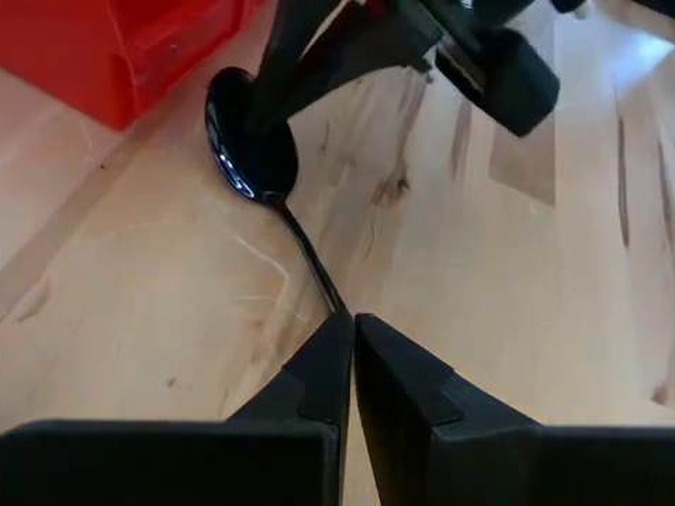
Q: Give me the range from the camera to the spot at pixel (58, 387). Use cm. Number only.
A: 14.7
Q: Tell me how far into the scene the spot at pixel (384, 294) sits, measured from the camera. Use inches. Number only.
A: 8.3
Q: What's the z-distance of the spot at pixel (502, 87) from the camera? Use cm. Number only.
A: 19.2
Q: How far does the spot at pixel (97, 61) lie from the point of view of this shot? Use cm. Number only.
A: 18.0
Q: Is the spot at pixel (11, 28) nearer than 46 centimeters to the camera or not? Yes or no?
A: Yes
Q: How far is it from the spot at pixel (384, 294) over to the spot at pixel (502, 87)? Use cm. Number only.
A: 10.0
